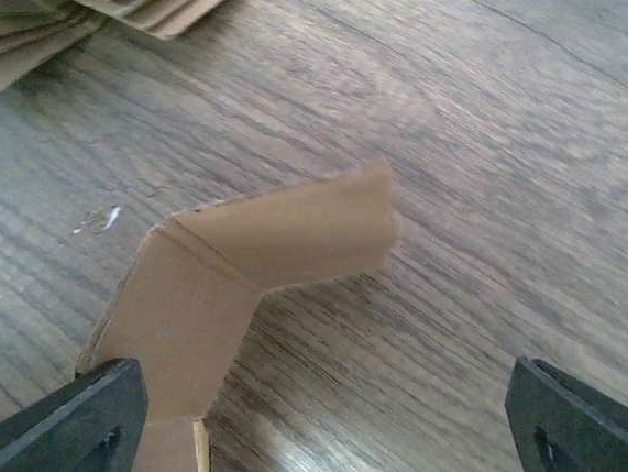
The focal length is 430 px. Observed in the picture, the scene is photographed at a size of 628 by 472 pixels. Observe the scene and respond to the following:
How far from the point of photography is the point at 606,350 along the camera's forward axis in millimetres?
154

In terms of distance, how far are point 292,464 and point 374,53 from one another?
180 mm

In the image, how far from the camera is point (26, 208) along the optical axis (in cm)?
20.3

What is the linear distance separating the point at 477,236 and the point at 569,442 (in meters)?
0.11

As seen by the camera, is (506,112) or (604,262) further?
(506,112)

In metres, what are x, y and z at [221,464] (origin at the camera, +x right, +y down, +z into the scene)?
(-0.035, 0.086, 0.161)

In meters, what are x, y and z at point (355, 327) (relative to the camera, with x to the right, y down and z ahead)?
(0.016, 0.036, 0.168)

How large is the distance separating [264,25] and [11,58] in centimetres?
12.5

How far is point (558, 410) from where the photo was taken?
7.5 centimetres

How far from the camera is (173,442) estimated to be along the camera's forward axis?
0.467ft

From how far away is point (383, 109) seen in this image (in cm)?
19.3

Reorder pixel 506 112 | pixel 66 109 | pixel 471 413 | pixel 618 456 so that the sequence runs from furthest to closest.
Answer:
pixel 66 109
pixel 506 112
pixel 471 413
pixel 618 456

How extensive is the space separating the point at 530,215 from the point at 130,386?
0.15 m

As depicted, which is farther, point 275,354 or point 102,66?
point 102,66

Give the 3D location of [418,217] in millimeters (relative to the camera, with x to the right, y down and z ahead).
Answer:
(43, -8, 177)

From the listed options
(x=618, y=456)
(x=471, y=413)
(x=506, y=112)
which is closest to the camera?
(x=618, y=456)

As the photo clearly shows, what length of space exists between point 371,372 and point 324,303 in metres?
0.03

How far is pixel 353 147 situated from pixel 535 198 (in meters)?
0.08

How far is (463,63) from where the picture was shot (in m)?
0.19

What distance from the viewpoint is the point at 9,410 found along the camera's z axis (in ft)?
0.58

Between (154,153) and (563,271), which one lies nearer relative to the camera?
(563,271)

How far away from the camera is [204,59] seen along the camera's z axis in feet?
0.70

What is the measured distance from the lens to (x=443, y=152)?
7.22 inches
